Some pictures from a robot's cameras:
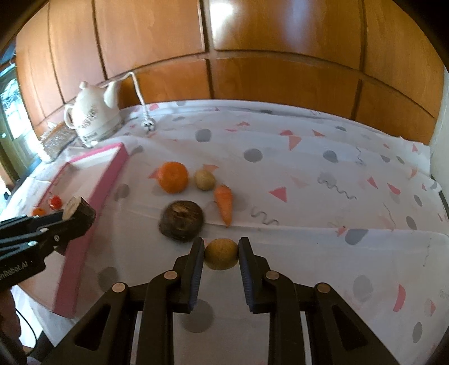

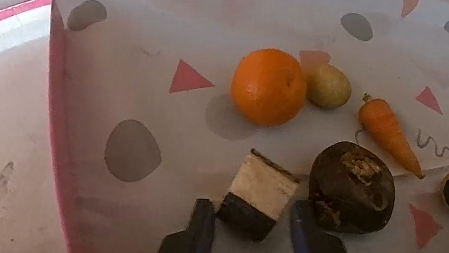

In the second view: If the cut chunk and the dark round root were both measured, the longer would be the dark round root.
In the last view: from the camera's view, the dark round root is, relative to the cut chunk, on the right.
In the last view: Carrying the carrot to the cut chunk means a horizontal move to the left in the frame.
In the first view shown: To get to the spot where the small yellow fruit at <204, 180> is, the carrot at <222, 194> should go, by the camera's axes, 0.8 inches to the left, 0.7 inches up and 0.6 inches forward.
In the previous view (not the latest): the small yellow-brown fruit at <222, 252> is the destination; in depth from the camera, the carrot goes closer
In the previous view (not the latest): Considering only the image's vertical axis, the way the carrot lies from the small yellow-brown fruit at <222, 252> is up.
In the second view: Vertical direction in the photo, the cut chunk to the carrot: up.
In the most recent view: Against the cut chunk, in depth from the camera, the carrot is farther.
